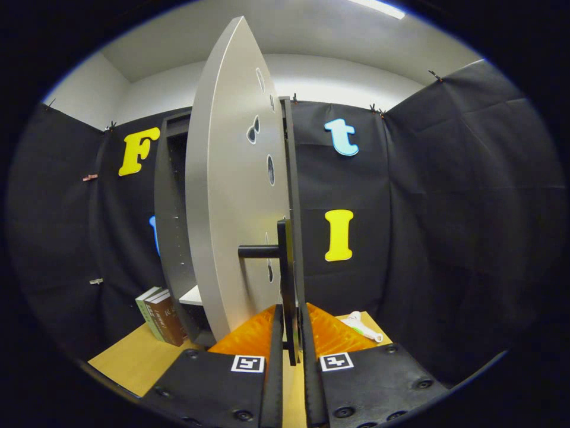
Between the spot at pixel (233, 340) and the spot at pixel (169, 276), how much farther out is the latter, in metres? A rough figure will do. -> 0.34 m.
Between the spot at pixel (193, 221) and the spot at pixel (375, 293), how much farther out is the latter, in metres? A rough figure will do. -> 0.78 m.
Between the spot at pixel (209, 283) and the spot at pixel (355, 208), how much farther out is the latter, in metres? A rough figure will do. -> 0.76 m.
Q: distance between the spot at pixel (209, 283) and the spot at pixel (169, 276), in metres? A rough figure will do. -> 0.44 m.
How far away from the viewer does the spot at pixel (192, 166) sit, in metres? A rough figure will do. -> 0.10 m.
